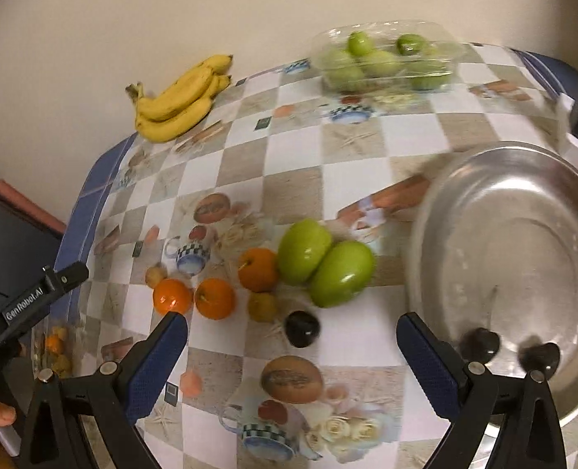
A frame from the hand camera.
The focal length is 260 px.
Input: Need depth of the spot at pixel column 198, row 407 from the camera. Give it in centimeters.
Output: 19.2cm
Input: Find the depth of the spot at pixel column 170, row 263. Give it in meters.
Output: 0.279m
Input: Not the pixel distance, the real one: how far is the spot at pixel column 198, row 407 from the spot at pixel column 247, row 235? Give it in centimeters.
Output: 18.2cm
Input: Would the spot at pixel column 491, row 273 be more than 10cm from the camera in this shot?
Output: Yes
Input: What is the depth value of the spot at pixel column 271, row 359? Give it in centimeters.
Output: 19.2cm
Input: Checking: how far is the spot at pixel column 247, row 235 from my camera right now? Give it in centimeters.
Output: 25.2cm
